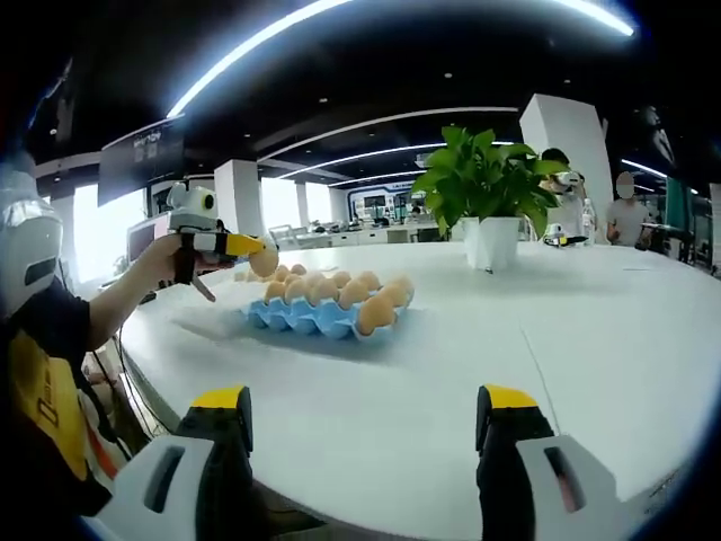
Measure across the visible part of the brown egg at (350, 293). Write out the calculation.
Real size ≈ 3.9 cm
Endpoints: (339, 300), (366, 285)
Apparent size = sqrt((366 - 339)^2 + (300 - 285)^2) = 31 px
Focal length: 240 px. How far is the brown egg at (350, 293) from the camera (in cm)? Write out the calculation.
Distance = focal length * real size / apparent size = 240 * 3.9 / 31 = 30.2 cm
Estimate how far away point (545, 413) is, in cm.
11.4
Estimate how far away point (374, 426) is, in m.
0.145
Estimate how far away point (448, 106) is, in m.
2.811
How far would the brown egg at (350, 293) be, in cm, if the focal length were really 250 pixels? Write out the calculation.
Distance = focal length * real size / apparent size = 250 * 3.9 / 31 = 31.5 cm
